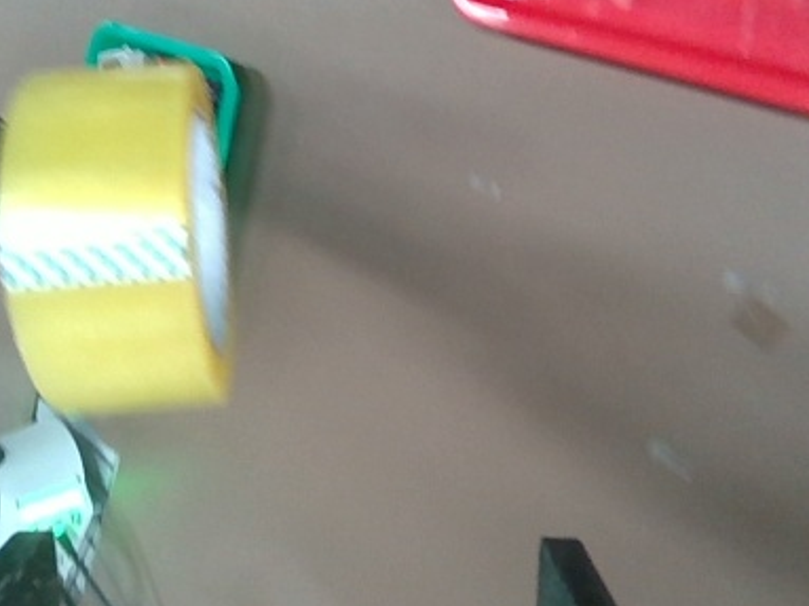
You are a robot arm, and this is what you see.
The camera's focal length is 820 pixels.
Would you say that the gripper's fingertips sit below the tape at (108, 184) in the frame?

Yes.

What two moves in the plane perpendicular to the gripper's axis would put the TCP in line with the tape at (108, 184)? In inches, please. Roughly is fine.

It's 3 inches to the left and 3 inches up in the gripper's frame.

